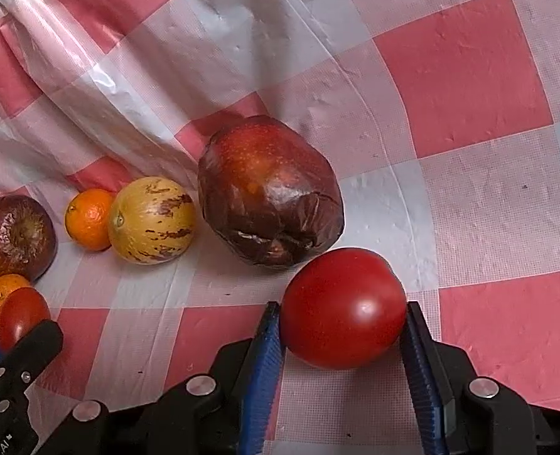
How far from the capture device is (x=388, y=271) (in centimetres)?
11.1

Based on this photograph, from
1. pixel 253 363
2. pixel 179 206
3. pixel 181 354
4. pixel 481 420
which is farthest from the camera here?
pixel 179 206

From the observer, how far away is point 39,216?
251 millimetres

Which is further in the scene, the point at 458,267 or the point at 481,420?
the point at 458,267

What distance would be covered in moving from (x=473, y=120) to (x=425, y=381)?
3.93 inches

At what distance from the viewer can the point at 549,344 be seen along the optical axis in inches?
3.79

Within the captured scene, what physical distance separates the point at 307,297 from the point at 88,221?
17.0 centimetres

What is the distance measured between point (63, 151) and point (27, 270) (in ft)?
0.308

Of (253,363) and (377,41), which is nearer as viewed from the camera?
(253,363)

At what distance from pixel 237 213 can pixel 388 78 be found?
0.078 meters

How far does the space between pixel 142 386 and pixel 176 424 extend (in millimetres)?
104

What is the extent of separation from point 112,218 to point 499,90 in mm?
180

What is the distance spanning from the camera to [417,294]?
0.130 m

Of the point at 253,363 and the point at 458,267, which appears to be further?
the point at 458,267

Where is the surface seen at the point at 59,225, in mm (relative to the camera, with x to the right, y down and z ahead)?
(-174, -1, 270)

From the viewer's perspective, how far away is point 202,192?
0.149 m

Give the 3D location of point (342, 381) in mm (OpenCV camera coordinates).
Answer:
(20, 52, 123)

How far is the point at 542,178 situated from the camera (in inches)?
4.65

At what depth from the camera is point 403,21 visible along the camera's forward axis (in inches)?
4.80

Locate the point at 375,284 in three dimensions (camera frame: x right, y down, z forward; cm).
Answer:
(2.7, 1.6, 10.6)

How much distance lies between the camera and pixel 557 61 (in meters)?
0.104

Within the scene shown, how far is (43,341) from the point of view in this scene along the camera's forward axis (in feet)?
0.522

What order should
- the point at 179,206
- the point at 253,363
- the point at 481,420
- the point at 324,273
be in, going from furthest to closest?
the point at 179,206 → the point at 324,273 → the point at 253,363 → the point at 481,420
